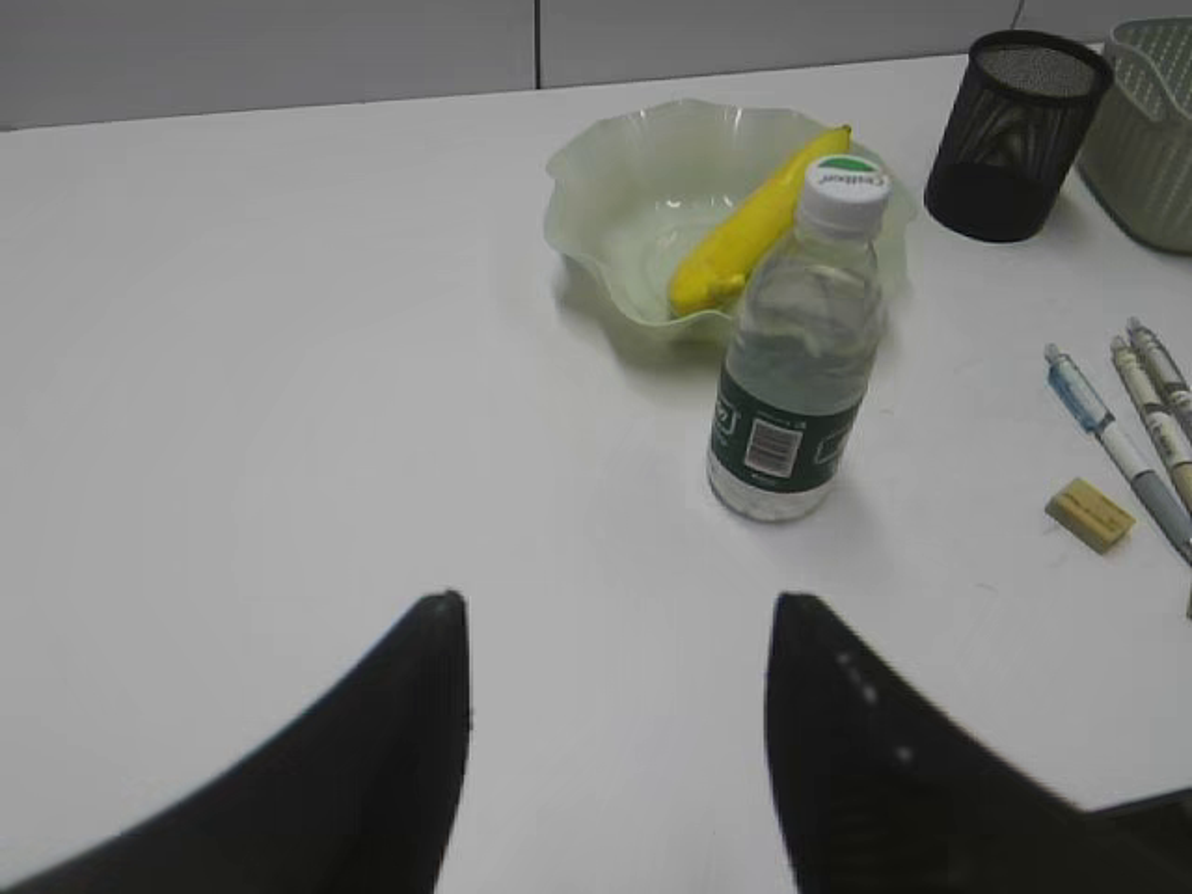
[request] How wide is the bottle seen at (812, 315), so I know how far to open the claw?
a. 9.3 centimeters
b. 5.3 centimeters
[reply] b
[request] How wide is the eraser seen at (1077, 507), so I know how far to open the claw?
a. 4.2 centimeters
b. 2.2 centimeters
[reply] b
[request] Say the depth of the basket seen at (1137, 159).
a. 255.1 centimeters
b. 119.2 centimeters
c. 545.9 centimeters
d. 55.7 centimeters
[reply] d
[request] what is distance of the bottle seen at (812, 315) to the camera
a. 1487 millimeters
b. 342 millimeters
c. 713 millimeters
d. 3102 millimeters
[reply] b
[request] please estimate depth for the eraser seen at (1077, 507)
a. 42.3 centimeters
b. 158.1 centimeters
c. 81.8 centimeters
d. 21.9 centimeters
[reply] a
